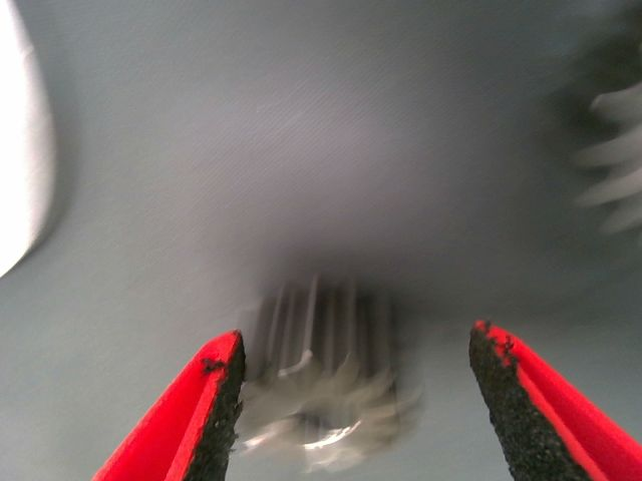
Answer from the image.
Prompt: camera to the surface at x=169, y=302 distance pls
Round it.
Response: That's 12 cm.

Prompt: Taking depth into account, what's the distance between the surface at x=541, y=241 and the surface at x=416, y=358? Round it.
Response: approx 5 cm

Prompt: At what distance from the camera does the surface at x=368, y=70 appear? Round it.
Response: 8 cm, roughly.

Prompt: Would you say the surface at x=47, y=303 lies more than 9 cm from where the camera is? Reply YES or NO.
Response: YES.

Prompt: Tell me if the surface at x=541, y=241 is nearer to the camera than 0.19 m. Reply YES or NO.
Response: YES.

